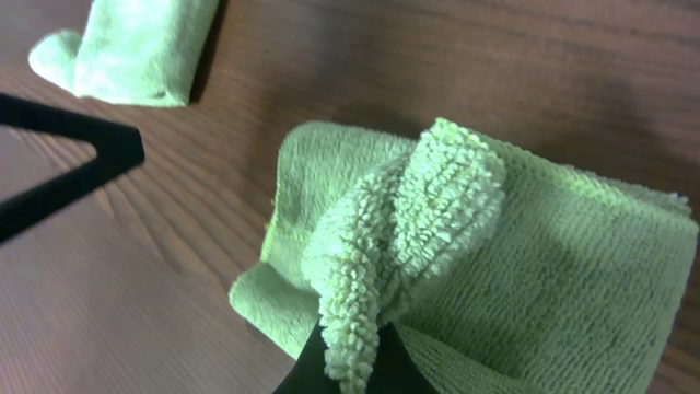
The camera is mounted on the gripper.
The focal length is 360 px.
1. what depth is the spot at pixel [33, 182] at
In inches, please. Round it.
14 inches
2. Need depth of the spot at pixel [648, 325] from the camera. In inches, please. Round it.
4 inches
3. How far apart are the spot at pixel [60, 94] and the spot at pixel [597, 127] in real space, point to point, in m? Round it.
0.47 metres
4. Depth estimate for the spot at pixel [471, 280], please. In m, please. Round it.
0.12 metres
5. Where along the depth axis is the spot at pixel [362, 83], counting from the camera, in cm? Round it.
20 centimetres
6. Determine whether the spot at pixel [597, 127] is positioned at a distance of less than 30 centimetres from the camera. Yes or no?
yes
